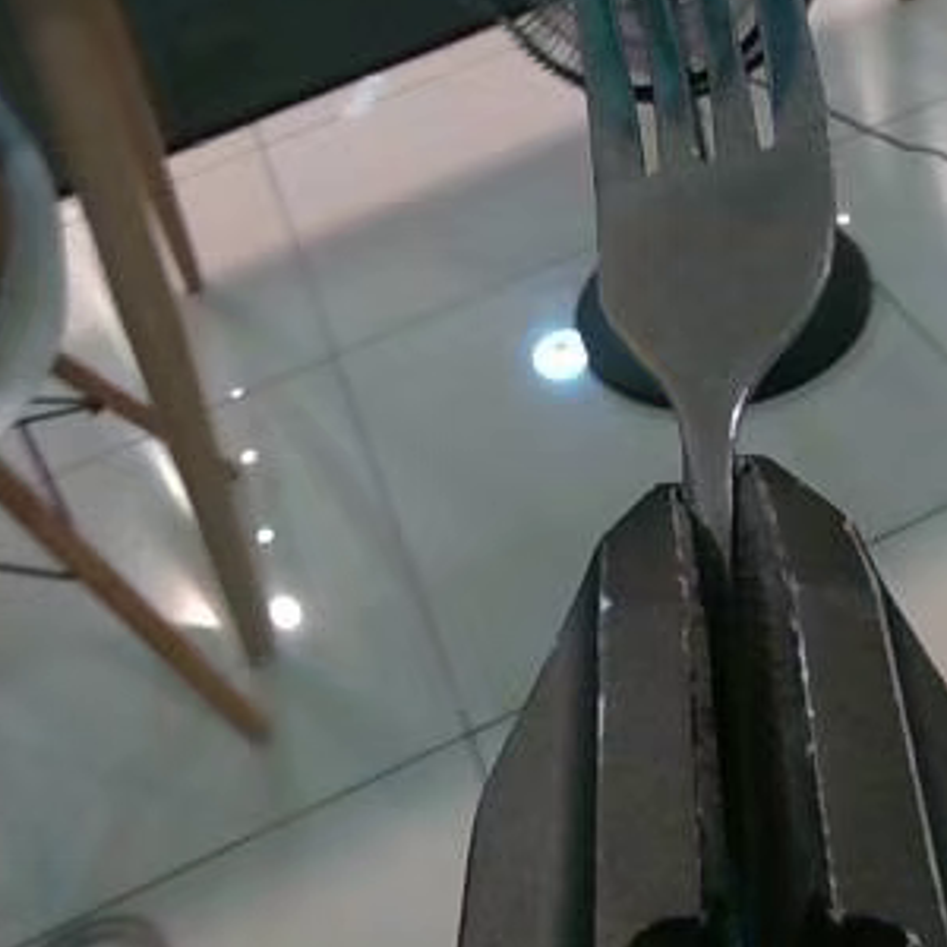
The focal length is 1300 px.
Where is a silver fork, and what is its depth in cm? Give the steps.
Location: (718, 225)
Endpoints: (594, 162), (826, 139)
Size in the image = √((826 - 594)² + (162 - 139)²) = 233 px
Actual size ≈ 2.4 cm
Distance = focal length × actual size / size in the image = 1300 × 2.4 / 233 = 13.4 cm
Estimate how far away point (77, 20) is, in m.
0.87
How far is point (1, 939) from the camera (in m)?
0.97
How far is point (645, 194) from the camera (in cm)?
12.9
